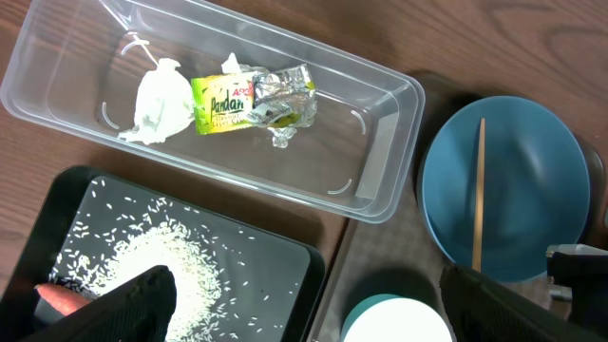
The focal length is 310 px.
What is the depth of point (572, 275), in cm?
21.2
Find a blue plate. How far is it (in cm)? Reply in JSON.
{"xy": [537, 195], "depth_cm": 37.6}
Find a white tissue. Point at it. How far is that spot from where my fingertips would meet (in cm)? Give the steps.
Where the fingertips would meet: at (303, 280), depth ~ 9.5 cm
White tissue: at (165, 100), depth ~ 29.7 cm
Forward = object depth - fingertip depth = 29.7 - 9.5 = 20.2 cm
Right of the fingertips ~ -13.5 cm
Down from the fingertips ~ -10.3 cm
Total distance = sqrt(forward**2 + right**2 + down**2) = sqrt(20.2**2 + (-13.5)**2 + (-10.3)**2) = 26.4 cm
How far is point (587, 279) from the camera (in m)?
0.207
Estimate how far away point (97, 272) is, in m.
0.316
